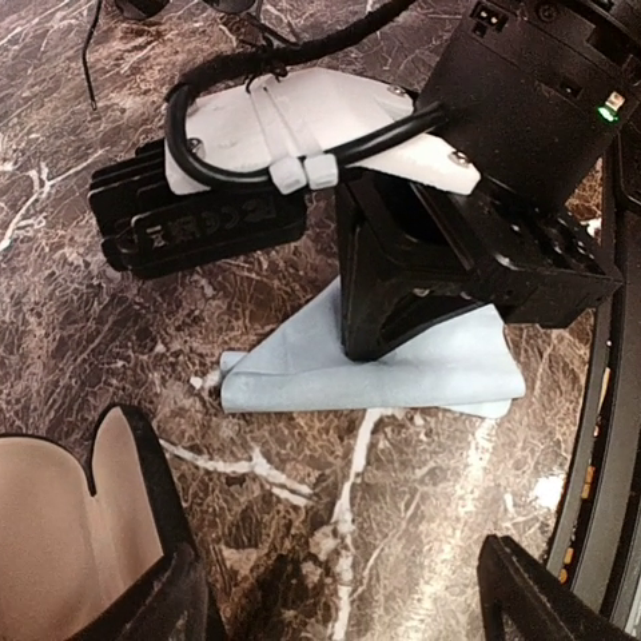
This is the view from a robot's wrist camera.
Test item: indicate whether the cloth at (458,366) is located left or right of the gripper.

right

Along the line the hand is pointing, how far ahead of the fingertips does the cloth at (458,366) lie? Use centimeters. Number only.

11.8

